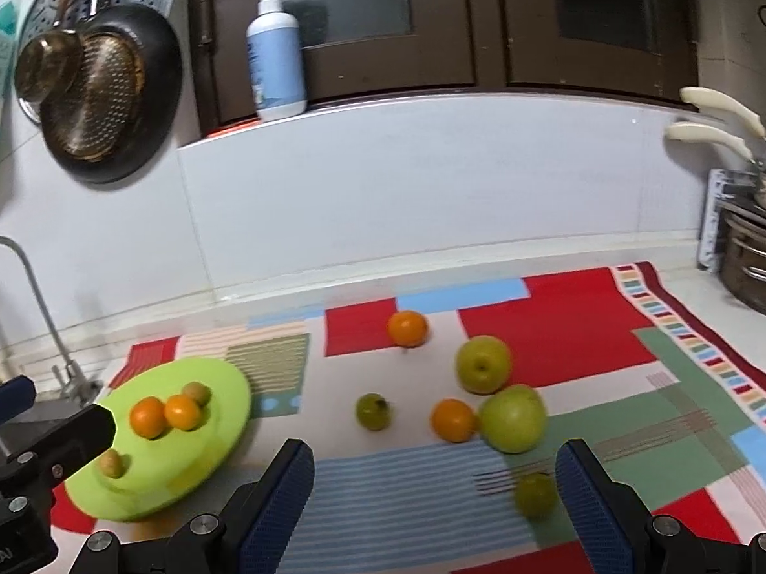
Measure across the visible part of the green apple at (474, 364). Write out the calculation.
Physical span ≈ 4.7 cm
Opposite edges: (455, 364), (511, 364)
Span in pixels = 511 - 455 = 56 px
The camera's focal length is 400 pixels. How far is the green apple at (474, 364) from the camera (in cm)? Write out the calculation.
Distance from the camera = focal length * physical span / span in pixels = 400 * 4.7 / 56 = 33.6 cm
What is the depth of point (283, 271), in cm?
46.8
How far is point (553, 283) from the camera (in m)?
0.485
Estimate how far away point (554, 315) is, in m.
0.443
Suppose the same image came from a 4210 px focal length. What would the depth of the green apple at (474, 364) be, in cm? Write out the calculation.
Distance from the camera = focal length * physical span / span in pixels = 4210 * 4.7 / 56 = 353.3 cm
